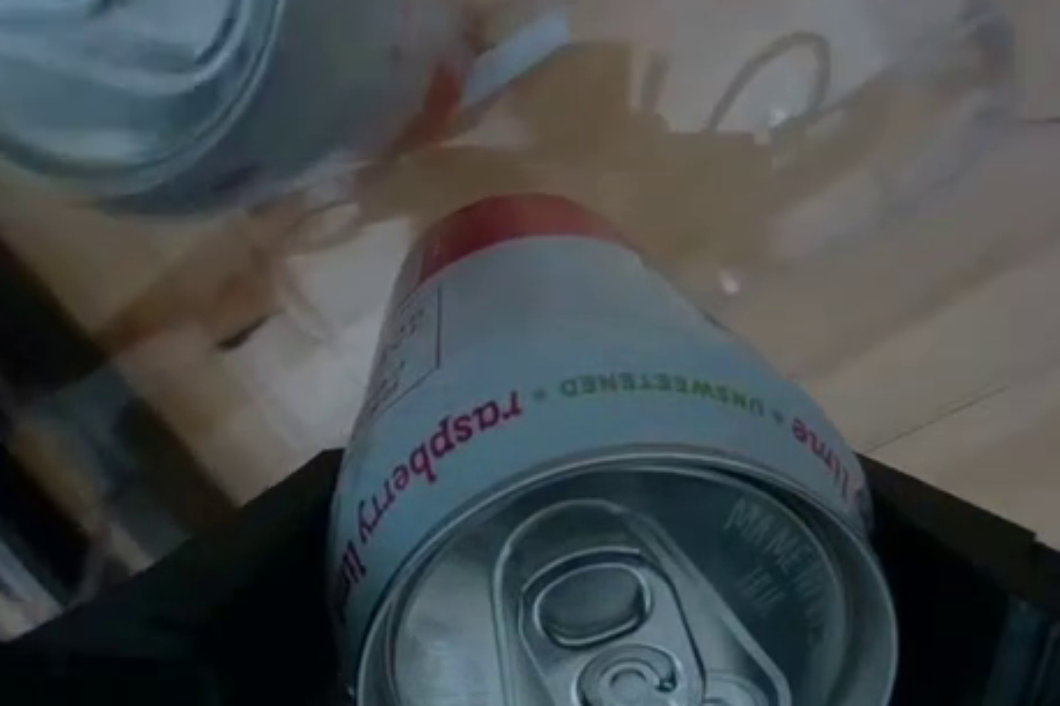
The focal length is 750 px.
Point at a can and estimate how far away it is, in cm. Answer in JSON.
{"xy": [612, 605], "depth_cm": 8.0}
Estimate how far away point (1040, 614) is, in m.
0.06
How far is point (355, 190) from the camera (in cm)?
21.5
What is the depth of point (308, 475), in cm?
9.6
